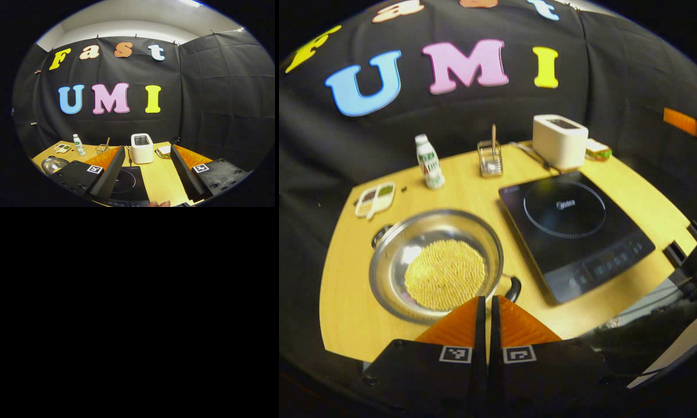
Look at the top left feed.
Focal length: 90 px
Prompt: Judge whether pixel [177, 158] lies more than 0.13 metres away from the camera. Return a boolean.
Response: False

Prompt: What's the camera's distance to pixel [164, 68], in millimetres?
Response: Maybe 1021 millimetres.

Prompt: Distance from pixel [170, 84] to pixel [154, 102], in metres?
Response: 0.316 metres or so.

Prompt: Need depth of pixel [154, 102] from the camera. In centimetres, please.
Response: Its depth is about 96.9 centimetres.

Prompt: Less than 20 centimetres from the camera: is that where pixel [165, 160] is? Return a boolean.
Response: False

